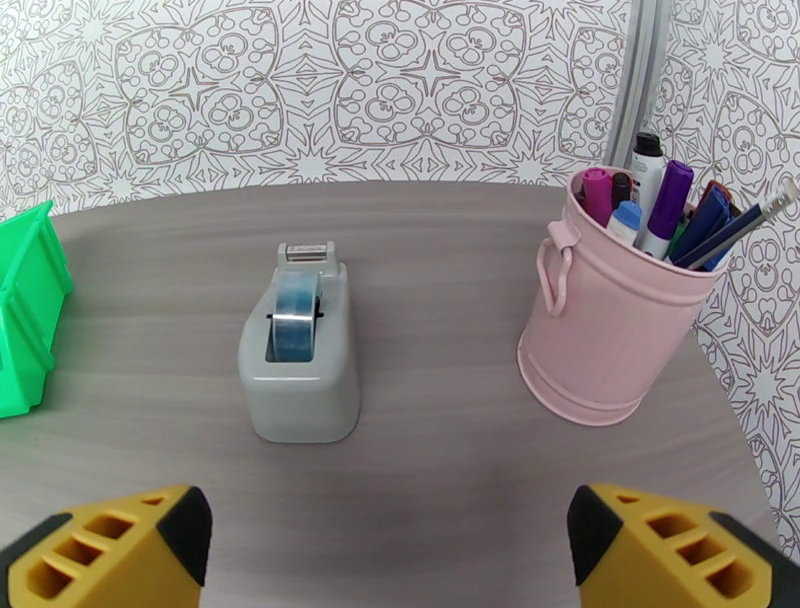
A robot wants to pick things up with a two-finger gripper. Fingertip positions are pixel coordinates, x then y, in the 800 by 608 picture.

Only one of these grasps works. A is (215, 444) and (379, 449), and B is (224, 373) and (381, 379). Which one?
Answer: B

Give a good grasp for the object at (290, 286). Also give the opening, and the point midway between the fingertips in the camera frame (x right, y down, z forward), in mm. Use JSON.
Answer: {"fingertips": [[239, 333], [373, 322]], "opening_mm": 74, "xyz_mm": [-50, 10, 224]}

